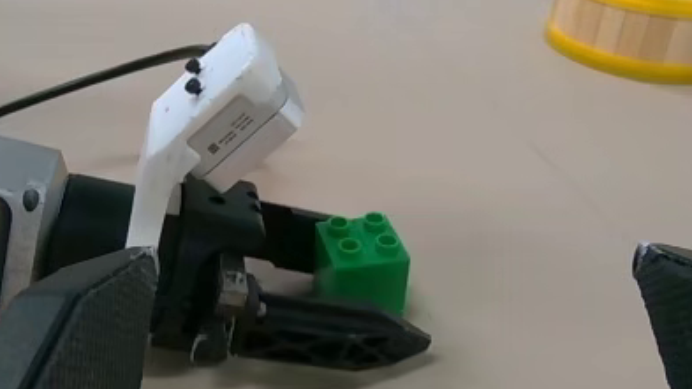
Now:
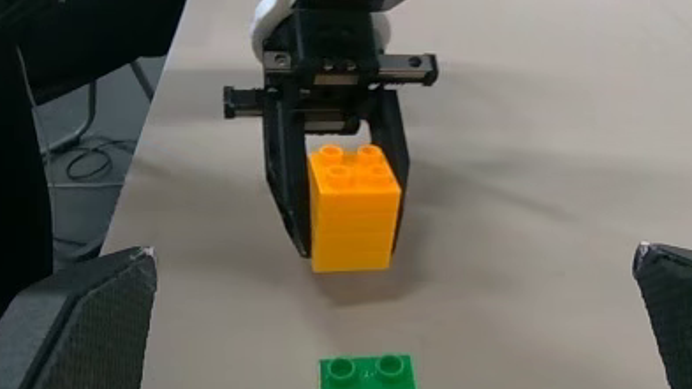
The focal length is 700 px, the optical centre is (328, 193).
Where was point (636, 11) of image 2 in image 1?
[399, 43]
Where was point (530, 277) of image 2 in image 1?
hidden
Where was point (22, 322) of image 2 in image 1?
on the gripper
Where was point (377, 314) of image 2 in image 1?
hidden
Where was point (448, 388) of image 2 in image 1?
out of view
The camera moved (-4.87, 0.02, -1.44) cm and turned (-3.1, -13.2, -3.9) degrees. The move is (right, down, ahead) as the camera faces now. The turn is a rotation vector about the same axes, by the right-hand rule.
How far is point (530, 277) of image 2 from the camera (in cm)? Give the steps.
Match in image 1: hidden, so can't triangulate
Depth ~ 29.9 cm
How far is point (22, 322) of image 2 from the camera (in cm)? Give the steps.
Match in image 1: it moves with the camera, so can't triangulate
Depth ~ 7.2 cm
